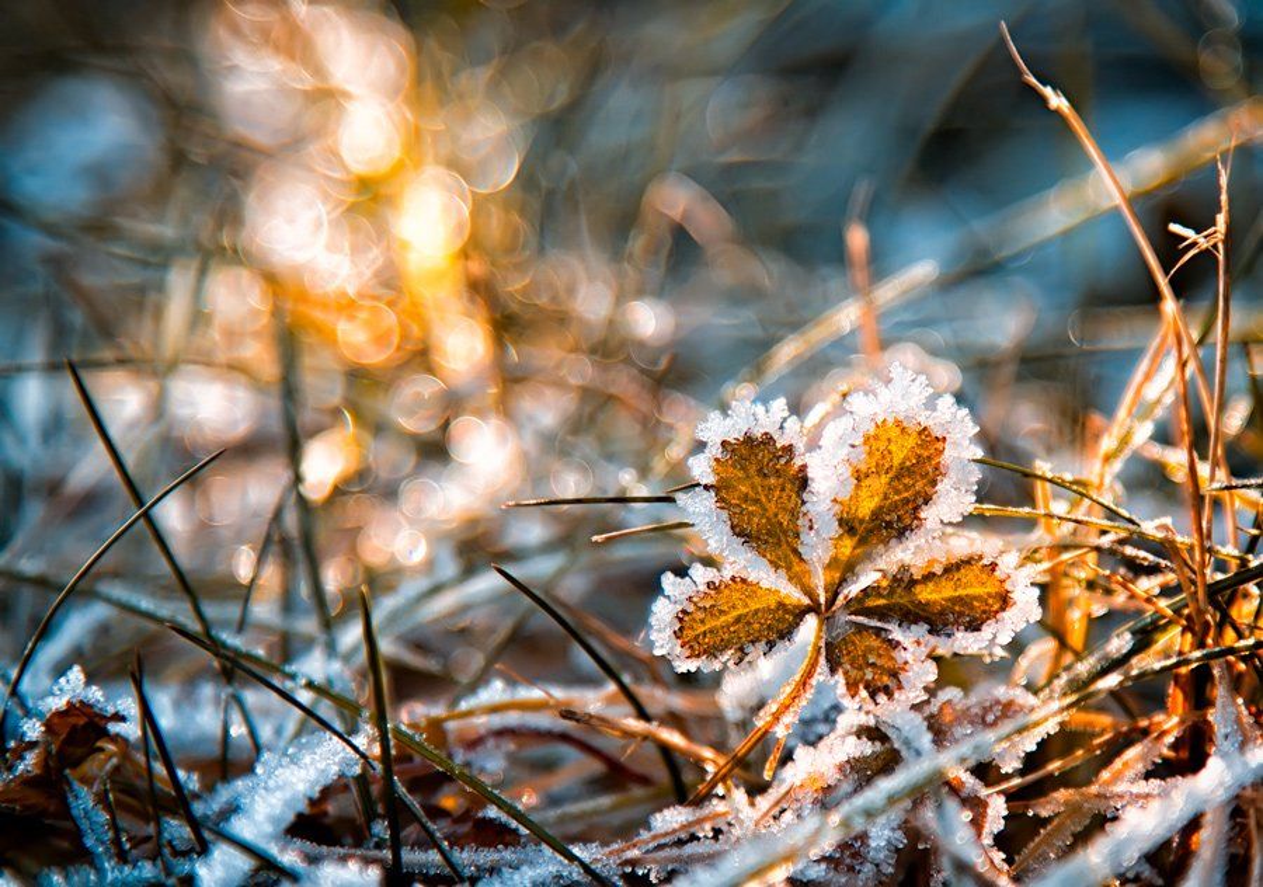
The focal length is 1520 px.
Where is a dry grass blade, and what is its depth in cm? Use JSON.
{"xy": [604, 668], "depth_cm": 17.3}
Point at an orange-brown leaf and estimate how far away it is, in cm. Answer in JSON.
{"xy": [884, 493], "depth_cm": 15.2}
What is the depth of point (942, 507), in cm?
15.2
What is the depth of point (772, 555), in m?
0.155
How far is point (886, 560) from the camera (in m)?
0.154
